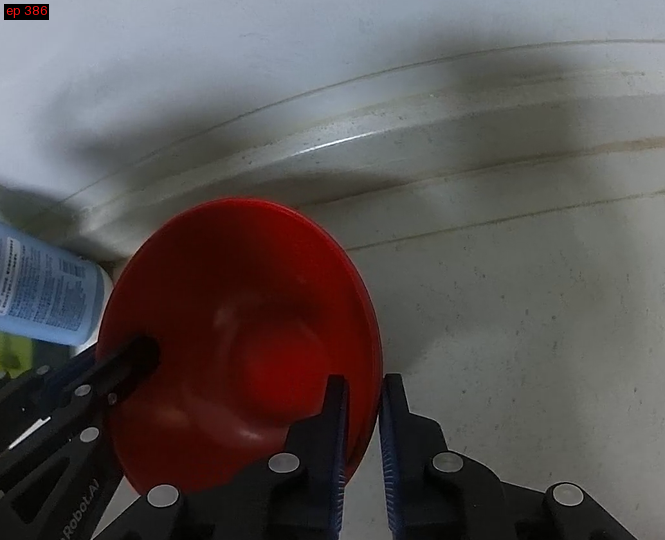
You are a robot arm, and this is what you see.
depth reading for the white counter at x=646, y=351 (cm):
12.5
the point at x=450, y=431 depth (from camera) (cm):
14.6
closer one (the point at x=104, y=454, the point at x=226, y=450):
point at x=104, y=454
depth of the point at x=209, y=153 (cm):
17.2
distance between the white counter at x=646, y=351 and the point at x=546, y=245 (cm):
6.6
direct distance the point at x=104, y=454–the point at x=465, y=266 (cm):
15.4
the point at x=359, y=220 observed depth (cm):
18.7
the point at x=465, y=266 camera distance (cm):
16.4
